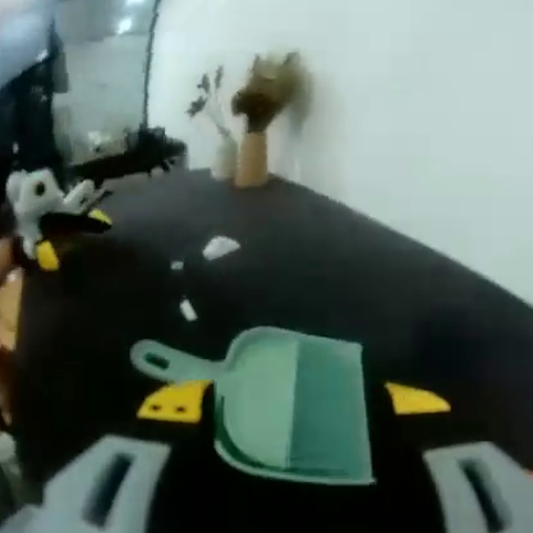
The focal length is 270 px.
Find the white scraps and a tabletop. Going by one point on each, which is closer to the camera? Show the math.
White scraps: pixel (220, 248), depth ≈ 38.7 cm
Tabletop: pixel (441, 321), depth ≈ 29.7 cm
Comparison: 29.7 < 38.7
Answer: tabletop
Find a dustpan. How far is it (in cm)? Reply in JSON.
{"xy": [294, 400], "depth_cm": 18.9}
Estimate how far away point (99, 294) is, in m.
0.275
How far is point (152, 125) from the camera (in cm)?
182.7
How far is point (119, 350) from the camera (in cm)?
21.6
